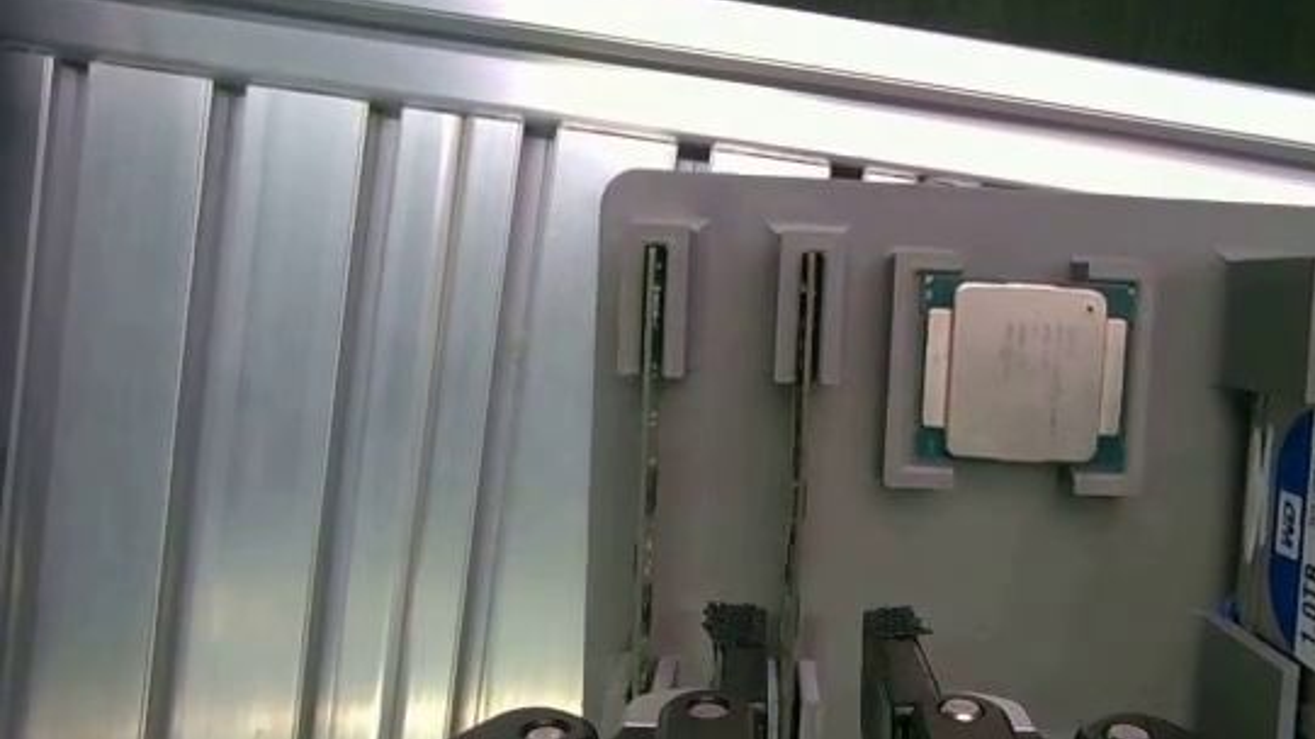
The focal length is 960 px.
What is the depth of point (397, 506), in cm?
25.1
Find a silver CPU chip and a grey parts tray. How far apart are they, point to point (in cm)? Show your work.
Silver CPU chip: pixel (1029, 343), depth ~ 23.1 cm
Grey parts tray: pixel (1060, 584), depth ~ 24.8 cm
Offset in the image plane ~ 6.4 cm
Depth offset = 24.8 - 23.1 = 1.7 cm
Distance = sqrt(offset in the image plane**2 + depth offset**2) = sqrt(6.4**2 + 1.7**2) = 6.6 cm
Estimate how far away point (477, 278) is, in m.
0.248
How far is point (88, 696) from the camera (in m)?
0.250
